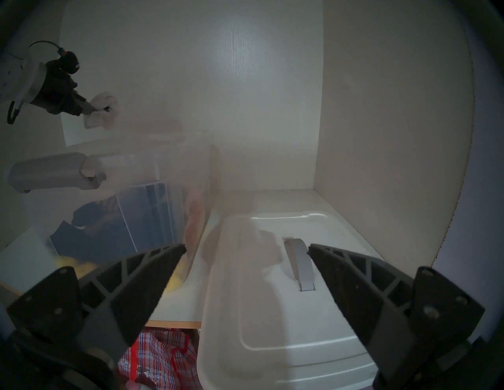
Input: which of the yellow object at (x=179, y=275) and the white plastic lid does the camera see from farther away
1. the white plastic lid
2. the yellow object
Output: 2
